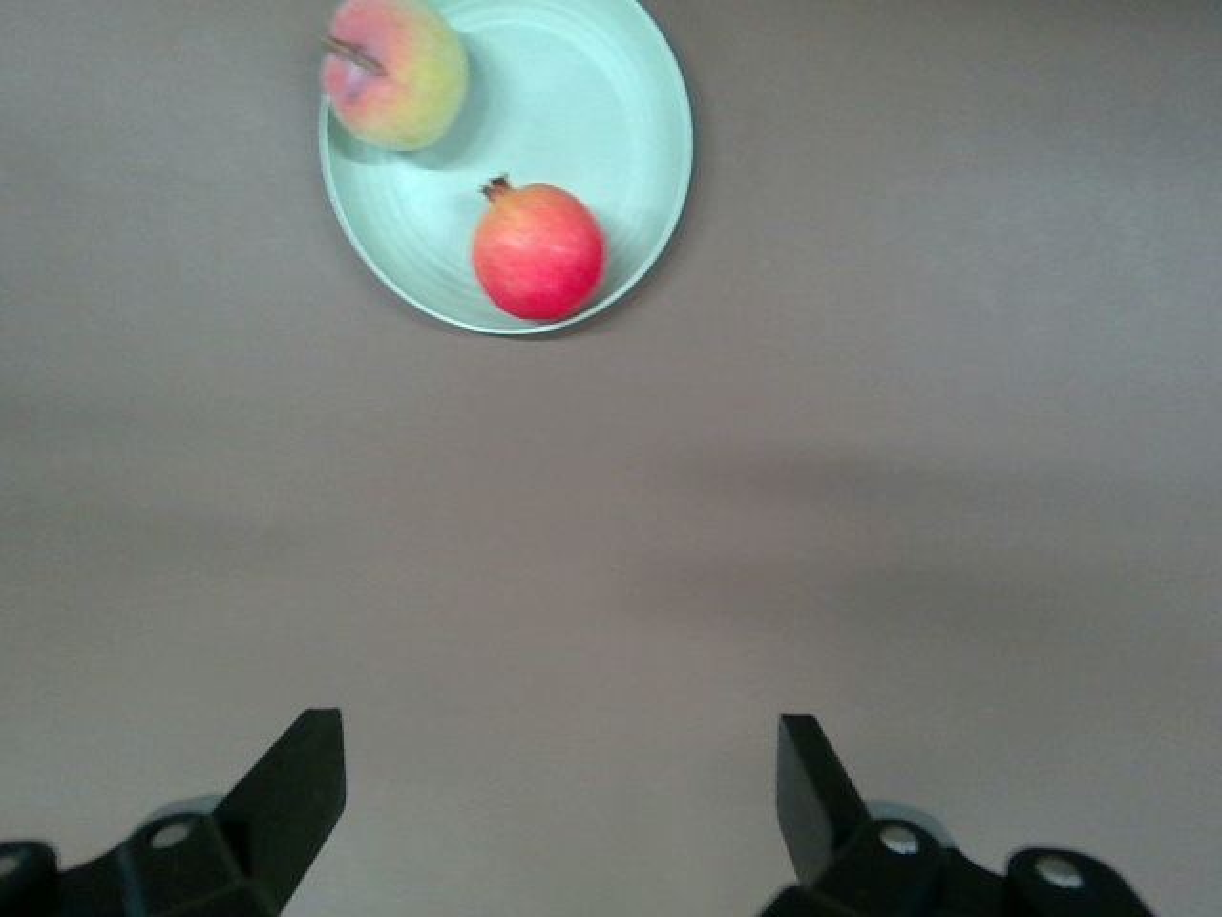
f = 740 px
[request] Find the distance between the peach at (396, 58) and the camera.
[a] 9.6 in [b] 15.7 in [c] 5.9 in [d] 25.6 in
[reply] b
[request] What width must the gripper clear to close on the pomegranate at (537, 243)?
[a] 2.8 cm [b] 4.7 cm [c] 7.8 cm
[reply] c
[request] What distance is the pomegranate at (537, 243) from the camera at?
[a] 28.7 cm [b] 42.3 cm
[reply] b
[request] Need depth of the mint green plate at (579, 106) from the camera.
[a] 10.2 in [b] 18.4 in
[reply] b
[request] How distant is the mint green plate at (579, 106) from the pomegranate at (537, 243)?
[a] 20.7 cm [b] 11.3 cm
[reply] b
